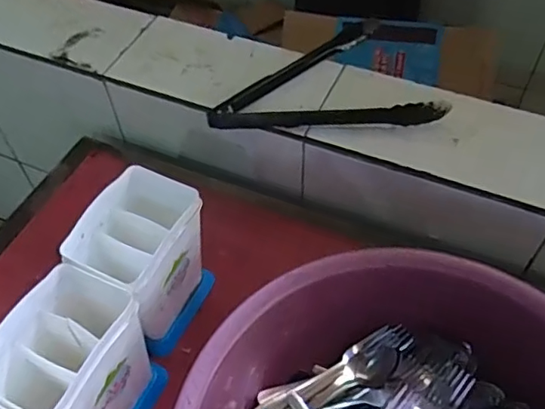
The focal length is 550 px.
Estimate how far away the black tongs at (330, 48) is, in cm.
73.4
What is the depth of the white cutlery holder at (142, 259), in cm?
58.9
